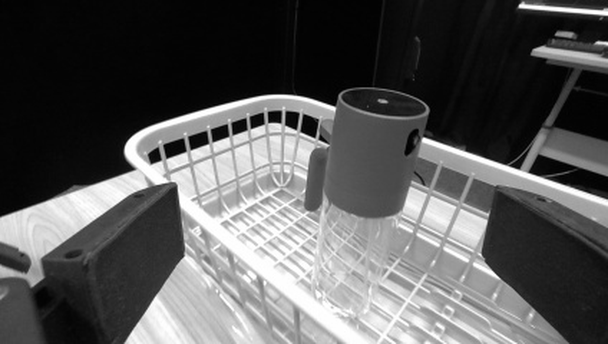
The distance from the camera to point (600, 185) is 160 centimeters.
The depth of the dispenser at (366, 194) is 20 centimeters.
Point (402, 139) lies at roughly 18 centimeters from the camera.
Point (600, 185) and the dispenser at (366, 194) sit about 205 centimeters from each other.
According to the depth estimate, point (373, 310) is 29 centimeters from the camera.
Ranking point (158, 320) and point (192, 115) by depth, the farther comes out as point (192, 115).
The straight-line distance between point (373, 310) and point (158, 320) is 20 centimeters.
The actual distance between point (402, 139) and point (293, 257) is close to 20 centimeters.
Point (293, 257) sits 33 centimeters from the camera.
